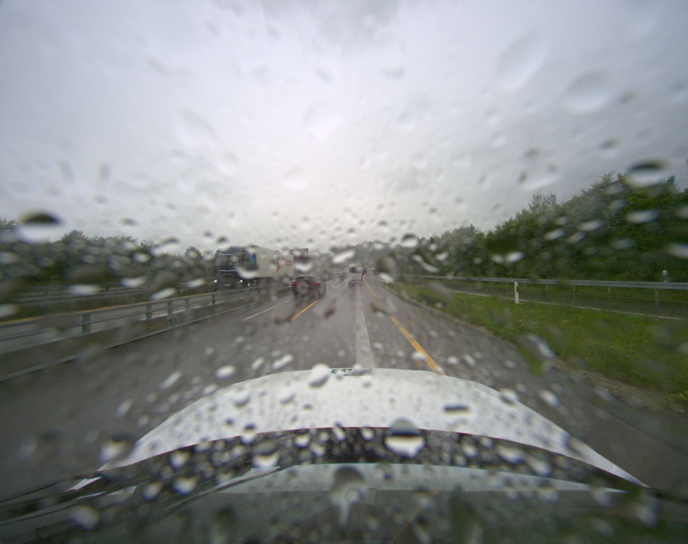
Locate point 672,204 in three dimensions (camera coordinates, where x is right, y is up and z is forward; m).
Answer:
(18.71, 3.75, 14.88)

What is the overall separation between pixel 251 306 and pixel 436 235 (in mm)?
49153

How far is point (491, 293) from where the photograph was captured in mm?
13354

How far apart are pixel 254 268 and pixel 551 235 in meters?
25.8

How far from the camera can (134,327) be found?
608cm

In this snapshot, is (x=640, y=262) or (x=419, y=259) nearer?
(x=640, y=262)

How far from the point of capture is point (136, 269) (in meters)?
44.8

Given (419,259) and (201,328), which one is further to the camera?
(419,259)

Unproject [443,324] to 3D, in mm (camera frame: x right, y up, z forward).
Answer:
(2695, -1527, 7340)

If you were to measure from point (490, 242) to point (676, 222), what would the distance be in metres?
14.8

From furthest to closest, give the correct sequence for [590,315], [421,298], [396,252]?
[396,252], [421,298], [590,315]

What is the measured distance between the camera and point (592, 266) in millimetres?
19447

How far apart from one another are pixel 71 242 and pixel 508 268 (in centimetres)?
5614

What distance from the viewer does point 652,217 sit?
15663 millimetres

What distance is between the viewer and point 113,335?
541cm

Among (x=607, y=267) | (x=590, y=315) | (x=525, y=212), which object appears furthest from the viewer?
(x=525, y=212)

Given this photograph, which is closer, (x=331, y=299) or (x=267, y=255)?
(x=331, y=299)

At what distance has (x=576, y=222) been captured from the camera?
1963 centimetres

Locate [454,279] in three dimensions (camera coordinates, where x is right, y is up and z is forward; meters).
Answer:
(15.28, -1.35, 37.35)

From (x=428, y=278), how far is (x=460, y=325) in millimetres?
32421

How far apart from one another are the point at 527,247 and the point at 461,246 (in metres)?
11.5

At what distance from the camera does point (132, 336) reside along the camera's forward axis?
5.87 m

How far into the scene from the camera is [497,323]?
22.0 ft
